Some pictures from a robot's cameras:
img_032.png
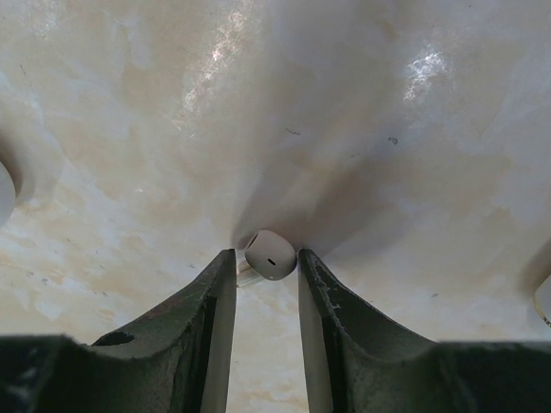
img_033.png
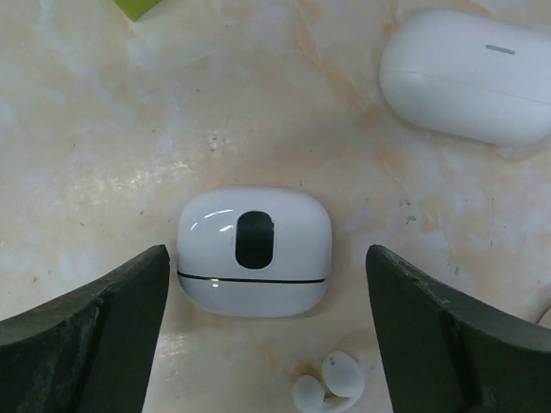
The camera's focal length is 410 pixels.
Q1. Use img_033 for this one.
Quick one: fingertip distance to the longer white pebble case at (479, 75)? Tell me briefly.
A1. The longer white pebble case at (479, 75) is 0.093m away.

